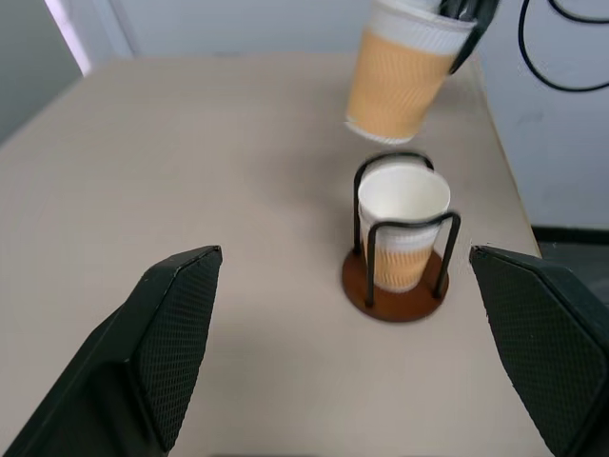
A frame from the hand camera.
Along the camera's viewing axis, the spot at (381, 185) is thirty-one centimetres out.
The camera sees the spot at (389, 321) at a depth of thirty-three centimetres.
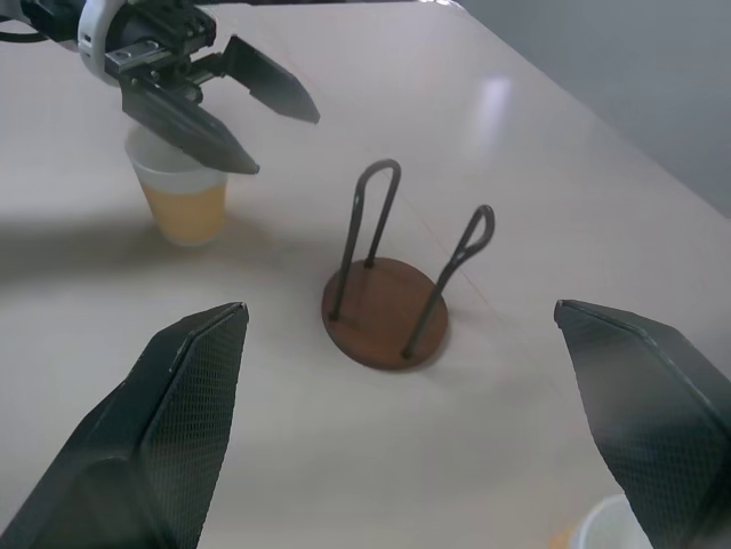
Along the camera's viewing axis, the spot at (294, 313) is thirty-five centimetres out.
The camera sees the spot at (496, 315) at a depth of thirty-nine centimetres.
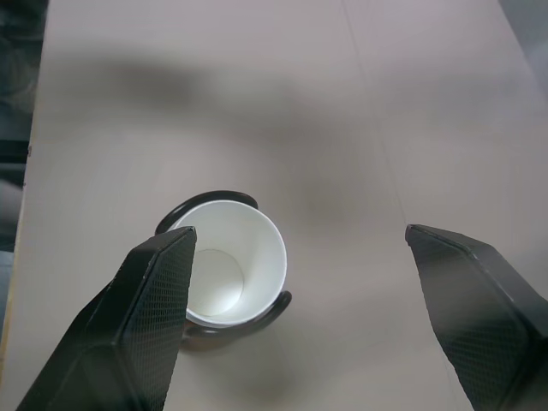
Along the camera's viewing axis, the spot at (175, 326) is eight centimetres out.
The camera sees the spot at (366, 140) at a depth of forty-two centimetres.
